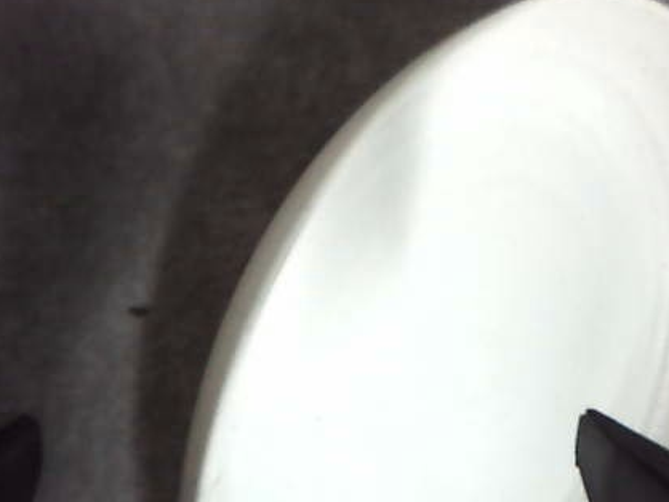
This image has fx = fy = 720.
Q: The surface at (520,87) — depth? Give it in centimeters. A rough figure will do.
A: 17 centimeters
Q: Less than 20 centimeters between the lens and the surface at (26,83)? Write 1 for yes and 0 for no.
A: 1
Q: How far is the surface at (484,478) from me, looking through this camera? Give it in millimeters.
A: 210 millimeters
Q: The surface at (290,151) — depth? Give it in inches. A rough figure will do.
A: 6 inches
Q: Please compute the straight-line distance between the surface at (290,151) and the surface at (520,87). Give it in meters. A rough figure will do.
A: 0.06 meters
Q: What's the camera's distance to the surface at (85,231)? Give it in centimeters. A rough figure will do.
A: 12 centimeters
